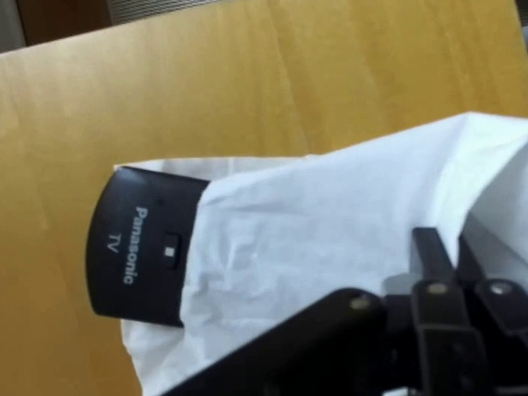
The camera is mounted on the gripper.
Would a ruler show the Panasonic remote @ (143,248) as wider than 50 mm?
No.
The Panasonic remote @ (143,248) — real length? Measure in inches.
2.0 in.
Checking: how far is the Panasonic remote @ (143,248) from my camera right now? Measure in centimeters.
18.0 cm.
